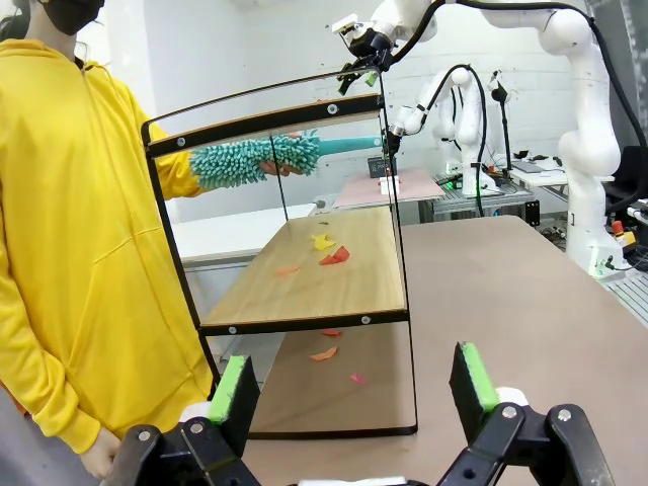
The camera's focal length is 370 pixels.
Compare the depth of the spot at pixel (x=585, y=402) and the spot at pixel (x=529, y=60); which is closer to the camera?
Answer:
the spot at pixel (x=585, y=402)
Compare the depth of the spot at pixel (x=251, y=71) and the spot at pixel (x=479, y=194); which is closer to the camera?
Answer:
the spot at pixel (x=479, y=194)
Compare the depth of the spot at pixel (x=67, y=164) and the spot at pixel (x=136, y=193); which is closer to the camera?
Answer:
the spot at pixel (x=67, y=164)
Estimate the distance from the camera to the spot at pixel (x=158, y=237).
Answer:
0.595 m
